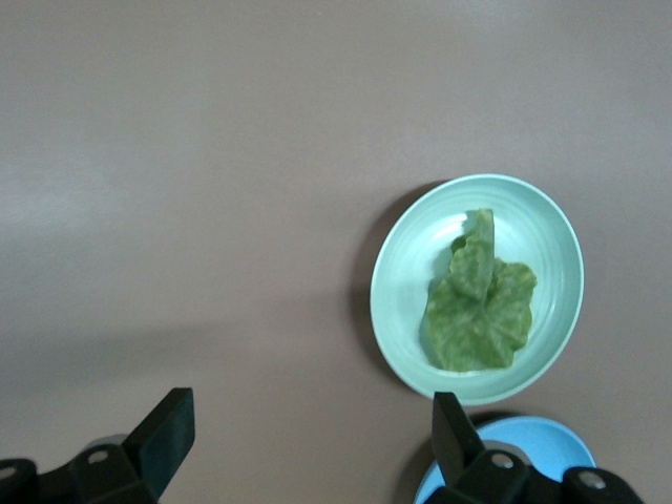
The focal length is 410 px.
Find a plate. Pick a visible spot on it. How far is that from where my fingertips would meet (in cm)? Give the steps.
Where the fingertips would meet: at (313, 410), depth ~ 16.4 cm
Plate: at (536, 235), depth ~ 35.6 cm
Ahead = object depth - fingertip depth = 35.6 - 16.4 = 19.2 cm
Right of the fingertips ~ 18.3 cm
Down from the fingertips ~ -8.1 cm
Distance = sqrt(ahead**2 + right**2 + down**2) = sqrt(19.2**2 + 18.3**2 + (-8.1)**2) = 27.7 cm
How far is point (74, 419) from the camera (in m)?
0.311
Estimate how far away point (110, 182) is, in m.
0.296
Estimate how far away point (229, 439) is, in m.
0.337
